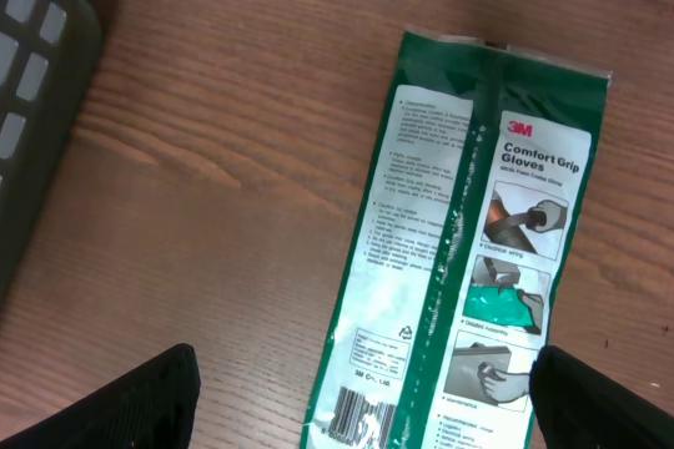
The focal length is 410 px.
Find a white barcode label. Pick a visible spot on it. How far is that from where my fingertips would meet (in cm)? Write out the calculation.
Where the fingertips would meet: pixel (357, 368), depth ≈ 9.5 cm
White barcode label: pixel (360, 428), depth ≈ 24.5 cm
Forward = object depth − fingertip depth = 24.5 − 9.5 = 15.0 cm
Right of the fingertips ≈ 0.0 cm
Down from the fingertips ≈ 9.0 cm
Distance = √(forward² + right² + down²) = √(15.0² + 0.0² + 9.0²) = 17.5 cm
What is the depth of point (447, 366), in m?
0.244
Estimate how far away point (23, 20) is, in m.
0.219
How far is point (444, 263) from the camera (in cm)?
24.9
